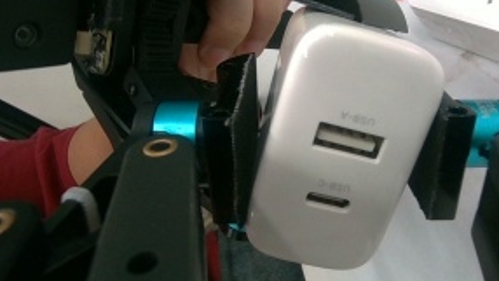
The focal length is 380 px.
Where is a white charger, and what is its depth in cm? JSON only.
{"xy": [356, 91], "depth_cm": 7.9}
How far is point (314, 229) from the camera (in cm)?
8.8
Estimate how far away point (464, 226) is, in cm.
16.1
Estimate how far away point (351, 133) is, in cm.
8.3
